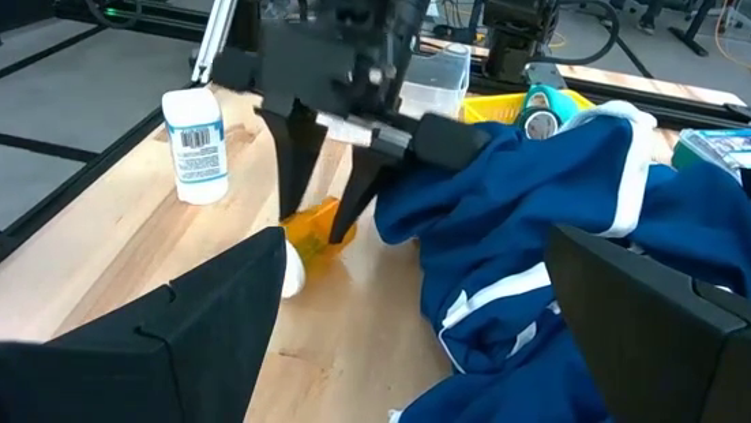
Horizontal move in the image needed to bring the garment near (579, 179) to the small white labelled bottle: left.
The answer for where the garment near (579, 179) is vertically in the image relative to the small white labelled bottle is down.
Pushing the garment near (579, 179) to the small white labelled bottle moves it, in depth from the camera, farther
